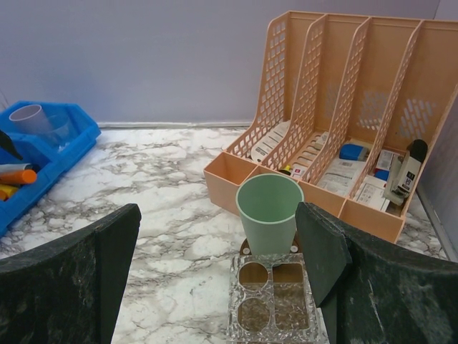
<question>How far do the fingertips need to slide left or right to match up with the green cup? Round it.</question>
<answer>right 6 cm</answer>
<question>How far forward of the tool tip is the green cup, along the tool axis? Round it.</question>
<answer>approx. 15 cm</answer>
